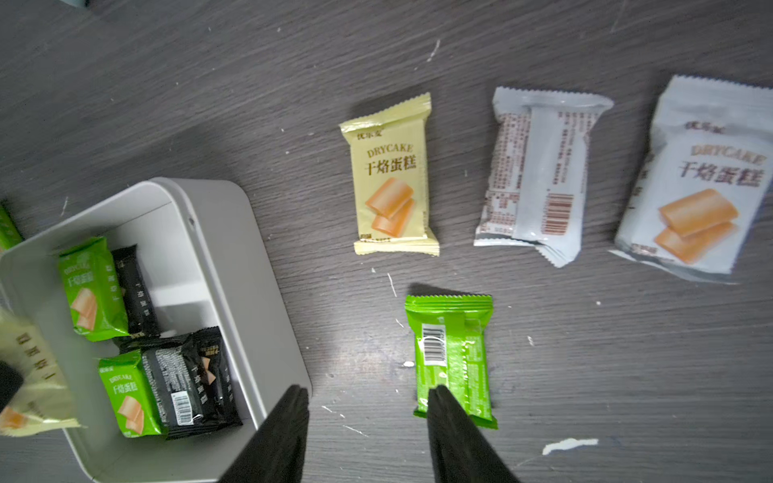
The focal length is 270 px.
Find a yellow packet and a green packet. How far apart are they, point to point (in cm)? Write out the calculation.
Yellow packet: pixel (391, 176), depth ~ 16.3 cm
Green packet: pixel (453, 360), depth ~ 17.3 cm
Gap in the image plane ~ 11.5 cm
Depth gap = 17.3 - 16.3 = 1.0 cm
Total distance = sqrt(gap in the image plane**2 + depth gap**2) = sqrt(11.5**2 + 1.0**2) = 11.5 cm
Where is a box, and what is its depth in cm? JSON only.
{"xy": [235, 260], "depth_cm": 17.6}
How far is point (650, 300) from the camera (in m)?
0.15
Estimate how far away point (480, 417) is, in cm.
17.7
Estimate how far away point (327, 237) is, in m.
0.20
